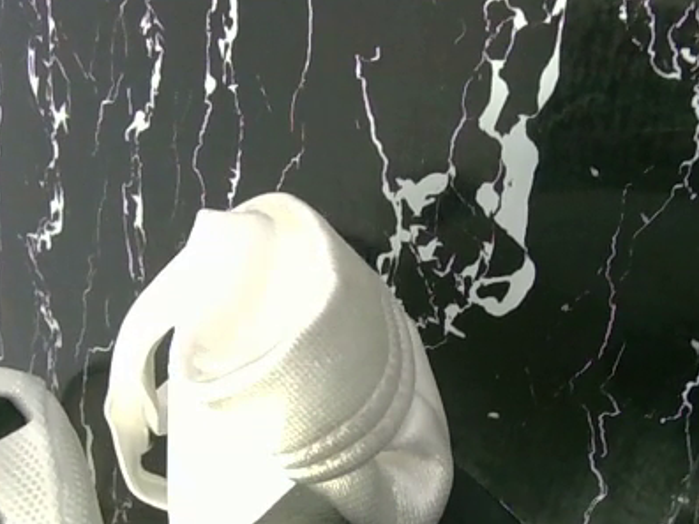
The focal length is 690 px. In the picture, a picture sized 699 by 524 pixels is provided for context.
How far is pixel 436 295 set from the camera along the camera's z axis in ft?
0.657

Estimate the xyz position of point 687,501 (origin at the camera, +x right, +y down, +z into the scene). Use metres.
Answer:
(0.078, 0.055, 0.150)

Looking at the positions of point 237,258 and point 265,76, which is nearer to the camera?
point 237,258

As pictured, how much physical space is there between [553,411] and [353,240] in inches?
3.32

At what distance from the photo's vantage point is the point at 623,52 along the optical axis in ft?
0.510

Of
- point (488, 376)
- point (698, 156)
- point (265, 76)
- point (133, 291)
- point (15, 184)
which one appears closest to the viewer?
point (698, 156)

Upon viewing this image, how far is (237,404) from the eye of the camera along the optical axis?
0.283ft

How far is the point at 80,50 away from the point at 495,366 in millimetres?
267

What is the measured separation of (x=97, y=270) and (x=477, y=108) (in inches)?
9.58

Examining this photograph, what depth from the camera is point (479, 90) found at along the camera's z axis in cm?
18.4

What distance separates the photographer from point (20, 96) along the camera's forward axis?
0.410 metres

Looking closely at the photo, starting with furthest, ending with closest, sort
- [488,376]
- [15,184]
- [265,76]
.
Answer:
1. [15,184]
2. [265,76]
3. [488,376]

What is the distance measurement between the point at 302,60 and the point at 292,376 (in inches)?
6.66

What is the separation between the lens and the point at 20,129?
0.414m

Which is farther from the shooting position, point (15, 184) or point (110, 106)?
point (15, 184)

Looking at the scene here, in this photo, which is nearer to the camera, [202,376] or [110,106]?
[202,376]

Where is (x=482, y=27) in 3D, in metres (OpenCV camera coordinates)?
(0.035, -0.060, 0.183)

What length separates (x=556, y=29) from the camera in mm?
167

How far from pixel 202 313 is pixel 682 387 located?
111mm

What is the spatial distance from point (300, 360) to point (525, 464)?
119 millimetres

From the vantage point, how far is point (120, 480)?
1.214 ft

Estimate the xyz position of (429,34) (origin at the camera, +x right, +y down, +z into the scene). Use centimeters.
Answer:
(2.2, -6.2, 19.5)

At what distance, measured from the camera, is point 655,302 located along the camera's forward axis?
0.502 feet
